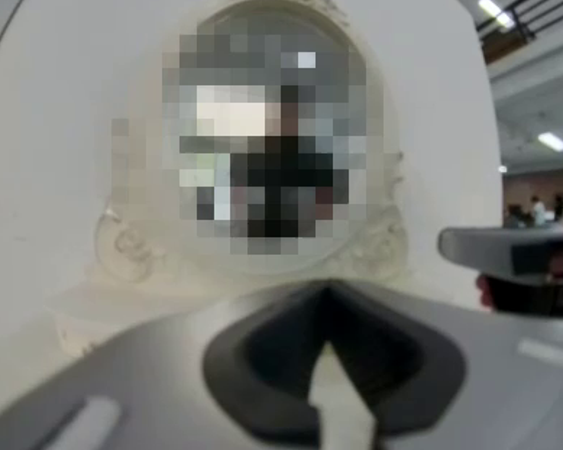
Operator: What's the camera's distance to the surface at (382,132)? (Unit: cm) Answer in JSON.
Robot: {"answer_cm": 41.9}
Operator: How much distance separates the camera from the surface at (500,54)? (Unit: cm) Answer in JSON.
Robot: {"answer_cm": 143.1}
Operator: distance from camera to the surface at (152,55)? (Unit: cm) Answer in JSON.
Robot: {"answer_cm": 33.0}
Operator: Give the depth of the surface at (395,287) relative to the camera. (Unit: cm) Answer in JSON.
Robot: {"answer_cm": 47.6}
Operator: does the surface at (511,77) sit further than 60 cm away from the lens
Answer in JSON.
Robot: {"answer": true}
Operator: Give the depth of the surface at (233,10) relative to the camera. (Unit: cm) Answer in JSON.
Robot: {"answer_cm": 33.9}
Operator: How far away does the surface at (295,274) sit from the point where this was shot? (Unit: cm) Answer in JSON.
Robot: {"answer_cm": 43.5}
